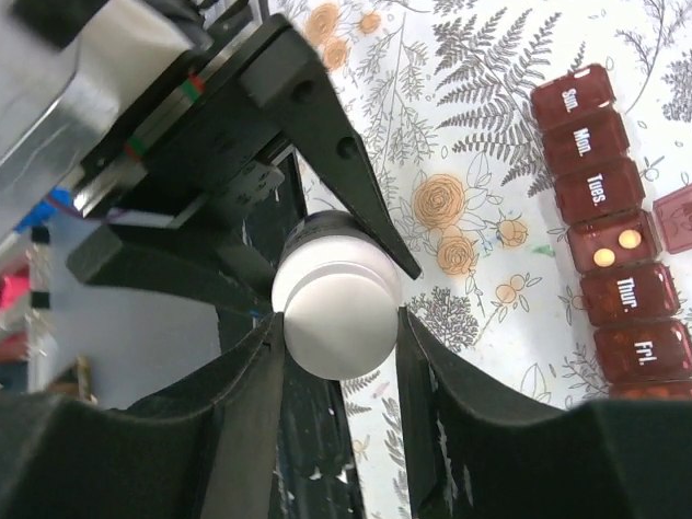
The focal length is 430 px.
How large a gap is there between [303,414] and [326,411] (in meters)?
0.02

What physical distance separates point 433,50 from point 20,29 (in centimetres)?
30.5

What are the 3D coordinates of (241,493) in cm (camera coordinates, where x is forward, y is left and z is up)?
(7.8, 1.9, -4.3)

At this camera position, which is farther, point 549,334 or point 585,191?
point 549,334

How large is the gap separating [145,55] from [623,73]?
259 millimetres

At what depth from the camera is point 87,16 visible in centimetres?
7.4

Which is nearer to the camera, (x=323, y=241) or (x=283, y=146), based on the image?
(x=323, y=241)

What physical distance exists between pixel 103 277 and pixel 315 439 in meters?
0.26

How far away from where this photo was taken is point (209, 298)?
0.17 meters

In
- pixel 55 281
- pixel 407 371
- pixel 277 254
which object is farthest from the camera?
pixel 55 281

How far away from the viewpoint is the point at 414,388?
0.332 feet

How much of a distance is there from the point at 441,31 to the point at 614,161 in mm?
169

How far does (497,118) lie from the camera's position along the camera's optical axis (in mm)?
287

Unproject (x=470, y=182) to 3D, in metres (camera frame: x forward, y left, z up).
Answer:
(0.293, -0.085, 0.052)

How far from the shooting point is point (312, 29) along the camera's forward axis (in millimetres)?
400

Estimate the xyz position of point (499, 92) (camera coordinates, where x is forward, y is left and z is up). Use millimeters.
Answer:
(289, -104, 112)

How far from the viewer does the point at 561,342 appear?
0.814 feet

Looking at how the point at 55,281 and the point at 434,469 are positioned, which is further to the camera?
the point at 55,281

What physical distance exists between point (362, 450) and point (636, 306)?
0.665ft

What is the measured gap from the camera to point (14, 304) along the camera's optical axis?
0.68 meters

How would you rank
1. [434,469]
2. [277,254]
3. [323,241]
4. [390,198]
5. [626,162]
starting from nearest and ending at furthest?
[434,469], [323,241], [626,162], [390,198], [277,254]

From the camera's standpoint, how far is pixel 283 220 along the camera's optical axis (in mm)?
389

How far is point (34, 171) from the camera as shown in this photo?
0.08 metres
